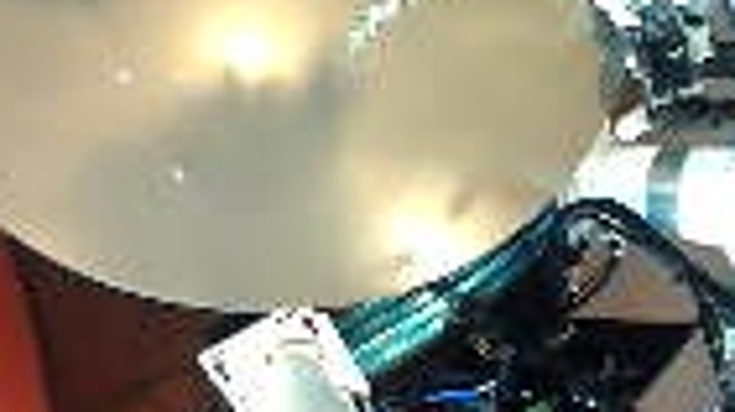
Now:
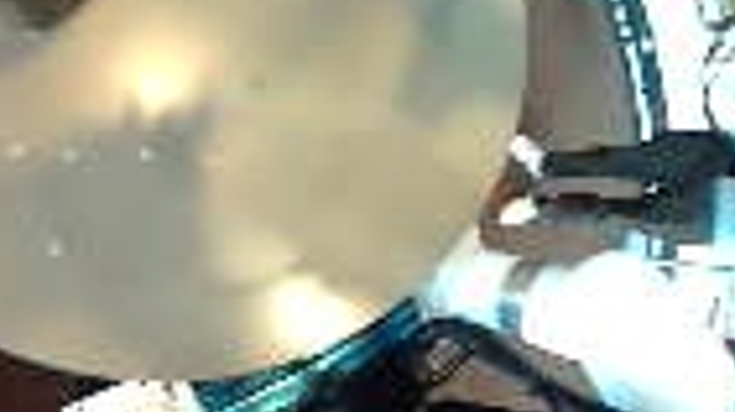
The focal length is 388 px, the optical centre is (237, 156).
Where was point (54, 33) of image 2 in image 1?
out of view
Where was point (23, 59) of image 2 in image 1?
out of view
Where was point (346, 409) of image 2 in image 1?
[498, 332]
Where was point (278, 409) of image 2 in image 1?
[423, 338]
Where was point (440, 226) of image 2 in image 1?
[580, 115]
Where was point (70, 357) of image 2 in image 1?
[205, 291]
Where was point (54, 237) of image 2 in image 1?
[176, 162]
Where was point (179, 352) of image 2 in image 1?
[322, 274]
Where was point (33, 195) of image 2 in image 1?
[148, 120]
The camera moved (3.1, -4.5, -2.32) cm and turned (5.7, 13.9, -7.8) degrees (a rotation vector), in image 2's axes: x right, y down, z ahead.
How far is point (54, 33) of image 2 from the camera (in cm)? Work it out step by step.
Match in image 1: out of view, so can't triangulate
Depth: about 29.7 cm
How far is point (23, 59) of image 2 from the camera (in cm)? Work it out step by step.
Match in image 1: out of view, so can't triangulate
Depth: about 29.0 cm
